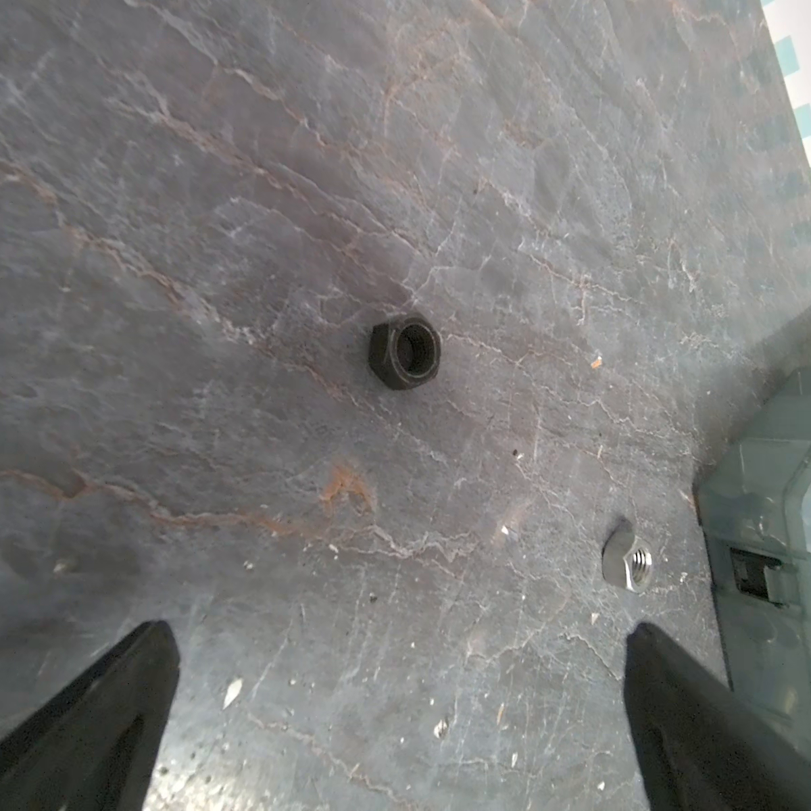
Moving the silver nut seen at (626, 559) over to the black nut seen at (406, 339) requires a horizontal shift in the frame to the left.
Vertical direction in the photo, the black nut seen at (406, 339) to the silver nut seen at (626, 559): down.
